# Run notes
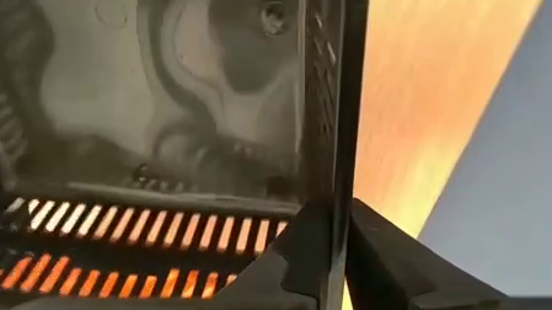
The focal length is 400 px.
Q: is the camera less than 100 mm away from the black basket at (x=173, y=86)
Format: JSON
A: {"estimate": false}
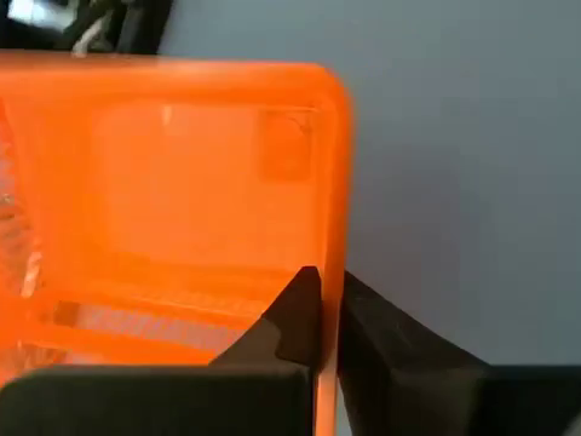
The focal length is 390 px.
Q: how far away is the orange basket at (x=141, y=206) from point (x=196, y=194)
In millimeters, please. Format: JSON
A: {"estimate_mm": 27}
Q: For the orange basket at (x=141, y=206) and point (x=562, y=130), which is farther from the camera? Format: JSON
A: {"estimate": "orange basket at (x=141, y=206)"}
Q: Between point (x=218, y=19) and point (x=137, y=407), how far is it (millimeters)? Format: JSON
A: {"estimate_mm": 226}
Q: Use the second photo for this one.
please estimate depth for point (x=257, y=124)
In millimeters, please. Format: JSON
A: {"estimate_mm": 157}
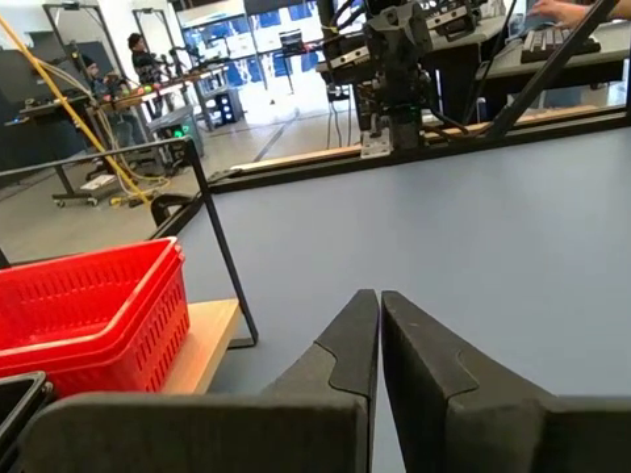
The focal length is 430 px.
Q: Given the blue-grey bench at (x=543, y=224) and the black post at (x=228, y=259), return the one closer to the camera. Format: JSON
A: {"estimate": "black post"}
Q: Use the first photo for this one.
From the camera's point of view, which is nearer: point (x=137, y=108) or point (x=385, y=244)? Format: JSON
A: {"estimate": "point (x=385, y=244)"}
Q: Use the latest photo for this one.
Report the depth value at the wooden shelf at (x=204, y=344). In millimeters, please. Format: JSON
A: {"estimate_mm": 313}
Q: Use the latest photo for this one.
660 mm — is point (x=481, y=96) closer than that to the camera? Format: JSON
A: {"estimate": false}
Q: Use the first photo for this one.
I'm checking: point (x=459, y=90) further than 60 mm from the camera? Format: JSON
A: {"estimate": true}
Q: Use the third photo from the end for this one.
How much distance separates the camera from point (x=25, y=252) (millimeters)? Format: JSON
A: {"estimate_mm": 145}
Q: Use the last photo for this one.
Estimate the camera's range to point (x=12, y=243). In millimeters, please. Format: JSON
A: {"estimate_mm": 3438}
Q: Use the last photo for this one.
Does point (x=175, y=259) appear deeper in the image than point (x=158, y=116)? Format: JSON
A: {"estimate": false}
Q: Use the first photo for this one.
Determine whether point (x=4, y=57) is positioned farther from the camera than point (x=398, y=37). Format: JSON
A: {"estimate": true}
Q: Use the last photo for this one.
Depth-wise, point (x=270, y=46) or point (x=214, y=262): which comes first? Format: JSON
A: {"estimate": "point (x=214, y=262)"}
